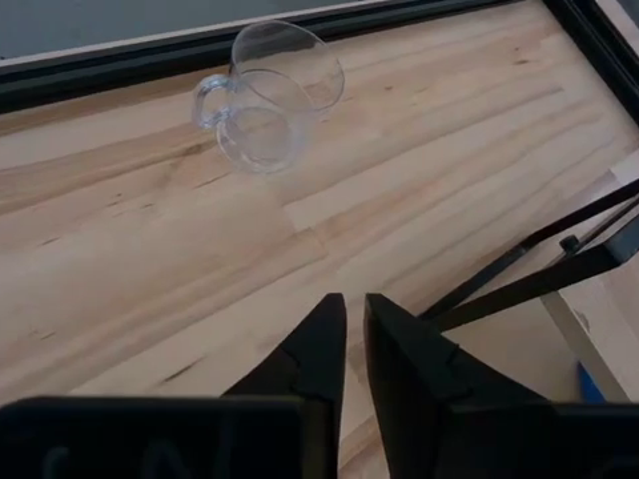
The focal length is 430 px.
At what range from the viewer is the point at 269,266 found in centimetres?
30.3

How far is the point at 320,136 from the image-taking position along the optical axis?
362 millimetres

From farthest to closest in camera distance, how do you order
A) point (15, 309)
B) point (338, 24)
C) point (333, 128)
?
point (338, 24) → point (333, 128) → point (15, 309)

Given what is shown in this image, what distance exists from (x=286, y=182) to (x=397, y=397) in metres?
0.269

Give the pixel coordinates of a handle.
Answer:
(209, 100)

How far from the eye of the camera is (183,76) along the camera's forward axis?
334 millimetres

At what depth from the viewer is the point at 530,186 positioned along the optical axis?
43.7 centimetres

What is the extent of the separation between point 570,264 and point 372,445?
0.178 meters

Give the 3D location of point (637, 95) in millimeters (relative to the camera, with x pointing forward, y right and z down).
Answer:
(563, 416, -190)

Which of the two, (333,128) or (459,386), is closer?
(459,386)

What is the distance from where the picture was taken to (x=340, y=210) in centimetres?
34.2

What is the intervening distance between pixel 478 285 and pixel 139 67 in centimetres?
31.5

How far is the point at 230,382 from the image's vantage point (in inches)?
10.48

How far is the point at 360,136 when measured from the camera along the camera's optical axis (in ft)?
1.240

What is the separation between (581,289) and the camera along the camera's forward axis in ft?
0.649

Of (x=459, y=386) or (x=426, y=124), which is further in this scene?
(x=426, y=124)

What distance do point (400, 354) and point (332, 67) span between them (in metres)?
0.266

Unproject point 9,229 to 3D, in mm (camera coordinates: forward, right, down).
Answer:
(252, -183, -6)
